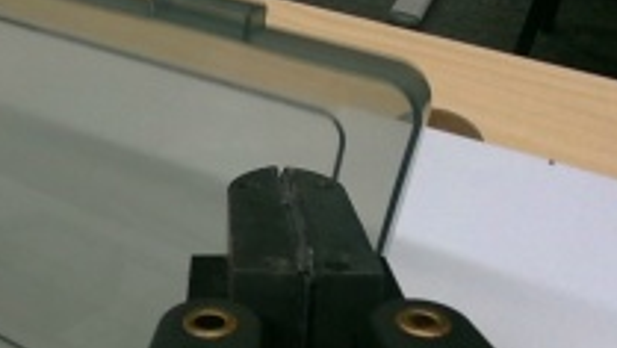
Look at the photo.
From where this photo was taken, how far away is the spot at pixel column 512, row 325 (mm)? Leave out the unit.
251
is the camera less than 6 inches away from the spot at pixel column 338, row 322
yep
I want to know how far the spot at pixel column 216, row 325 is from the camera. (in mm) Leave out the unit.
72
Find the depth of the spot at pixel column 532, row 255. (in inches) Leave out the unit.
10.7
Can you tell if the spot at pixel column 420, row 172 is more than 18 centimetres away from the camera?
yep
